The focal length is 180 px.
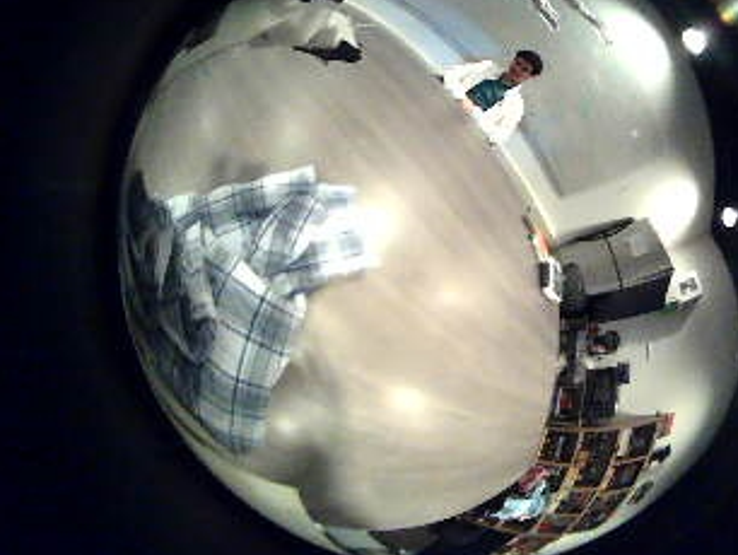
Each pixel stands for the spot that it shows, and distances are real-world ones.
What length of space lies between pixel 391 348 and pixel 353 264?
0.115 meters

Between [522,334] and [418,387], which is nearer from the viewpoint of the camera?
[418,387]

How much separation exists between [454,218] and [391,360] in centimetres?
27.5

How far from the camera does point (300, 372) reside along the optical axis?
0.630 ft

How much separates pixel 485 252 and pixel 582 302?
4.875ft

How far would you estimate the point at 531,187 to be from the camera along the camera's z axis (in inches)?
43.12

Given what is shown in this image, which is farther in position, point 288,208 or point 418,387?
point 418,387

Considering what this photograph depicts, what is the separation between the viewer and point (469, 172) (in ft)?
1.206

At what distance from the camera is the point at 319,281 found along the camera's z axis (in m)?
0.200

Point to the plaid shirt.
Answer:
[235, 298]

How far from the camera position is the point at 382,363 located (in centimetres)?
22.5

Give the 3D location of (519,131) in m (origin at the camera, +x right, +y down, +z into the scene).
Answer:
(1.152, -1.213, 0.810)

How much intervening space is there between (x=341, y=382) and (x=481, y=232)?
0.382 metres

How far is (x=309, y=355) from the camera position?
0.653ft

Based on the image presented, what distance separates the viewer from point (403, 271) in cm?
25.5

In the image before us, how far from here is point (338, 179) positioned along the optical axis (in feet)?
0.777

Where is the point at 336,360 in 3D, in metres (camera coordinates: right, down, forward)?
(-0.041, 0.092, 0.208)
